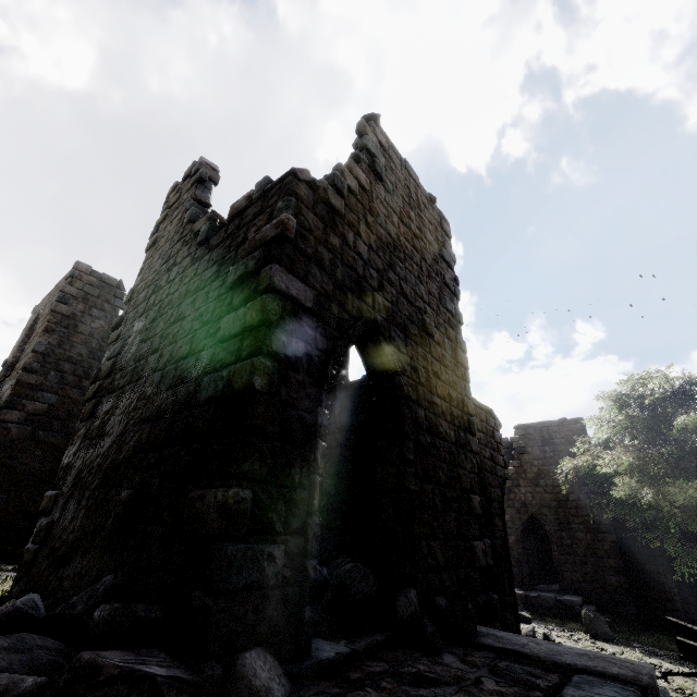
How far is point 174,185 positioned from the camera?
32.6ft

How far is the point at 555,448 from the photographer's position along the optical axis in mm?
22734

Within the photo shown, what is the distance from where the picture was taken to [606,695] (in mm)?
2758

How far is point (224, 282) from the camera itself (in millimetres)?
5043

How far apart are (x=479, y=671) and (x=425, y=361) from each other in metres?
4.54

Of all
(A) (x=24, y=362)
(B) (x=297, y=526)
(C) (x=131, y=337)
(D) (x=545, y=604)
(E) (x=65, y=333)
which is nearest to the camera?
(B) (x=297, y=526)

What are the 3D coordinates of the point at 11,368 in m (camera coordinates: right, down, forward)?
(-14.15, 0.85, 14.62)

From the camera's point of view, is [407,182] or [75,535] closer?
[75,535]

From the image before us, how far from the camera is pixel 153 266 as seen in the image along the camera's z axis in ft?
26.8

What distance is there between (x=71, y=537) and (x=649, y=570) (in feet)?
86.7

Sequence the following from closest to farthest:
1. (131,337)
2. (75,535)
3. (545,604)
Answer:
(75,535)
(131,337)
(545,604)

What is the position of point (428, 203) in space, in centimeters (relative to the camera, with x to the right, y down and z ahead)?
(224, -407, 976)

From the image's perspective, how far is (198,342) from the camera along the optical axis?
15.8 ft

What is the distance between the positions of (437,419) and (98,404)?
6.49 meters

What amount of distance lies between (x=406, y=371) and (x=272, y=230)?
323 cm

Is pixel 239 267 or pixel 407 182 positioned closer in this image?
pixel 239 267

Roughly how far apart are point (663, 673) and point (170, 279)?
14.2 m

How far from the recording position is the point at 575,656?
3781mm

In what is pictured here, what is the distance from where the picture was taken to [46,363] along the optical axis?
12547 mm

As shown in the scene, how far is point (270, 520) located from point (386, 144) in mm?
8222

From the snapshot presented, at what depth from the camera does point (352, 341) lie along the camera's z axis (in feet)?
16.7

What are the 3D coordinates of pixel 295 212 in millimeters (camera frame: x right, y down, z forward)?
(-726, -1863, 4789)

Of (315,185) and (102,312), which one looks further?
(102,312)
